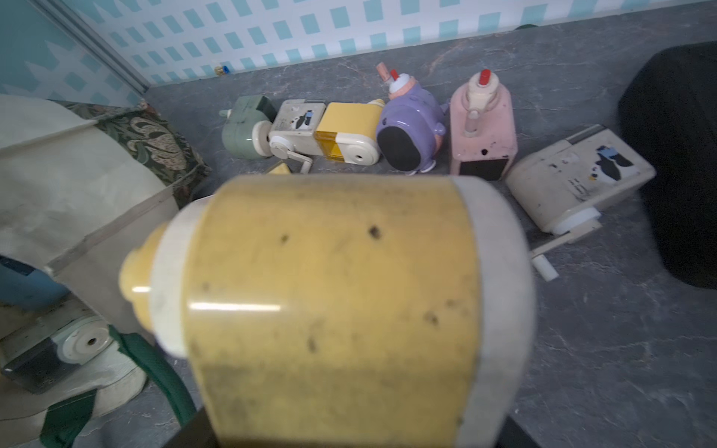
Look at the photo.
quick check: the surface at column 113, row 40 or the surface at column 469, row 55 closer to cam? Answer in a sentence.
The surface at column 113, row 40 and the surface at column 469, row 55 differ in depth, and the closer of them is the surface at column 469, row 55.
Tell me if the surface at column 604, row 388 is beyond 300 mm from the camera.
no
Which one is more distant from the lens: the surface at column 141, row 75 or the surface at column 582, row 218? Answer in a sentence.
Between the surface at column 582, row 218 and the surface at column 141, row 75, the one that lies farther from the camera is the surface at column 141, row 75.
